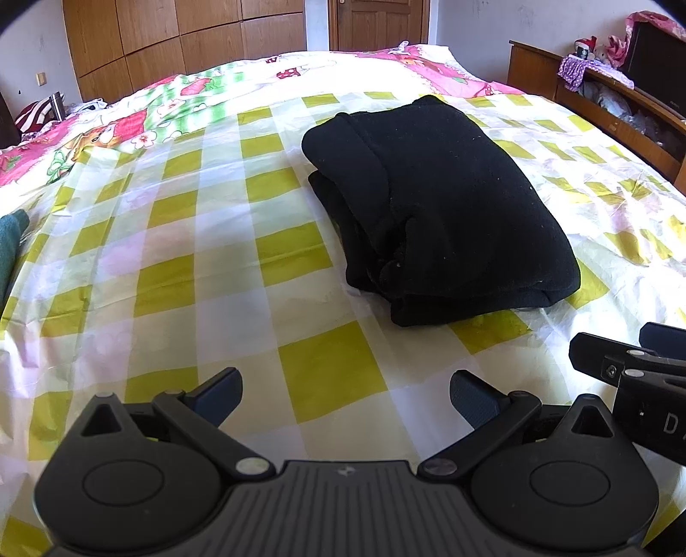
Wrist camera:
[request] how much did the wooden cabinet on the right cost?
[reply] can't tell from a photo
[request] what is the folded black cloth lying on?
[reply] a yellow and white checked sheet
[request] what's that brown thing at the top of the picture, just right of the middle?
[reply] it's a wooden door.
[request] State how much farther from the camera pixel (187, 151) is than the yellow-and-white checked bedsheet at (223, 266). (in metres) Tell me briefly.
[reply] 0.137 m behind.
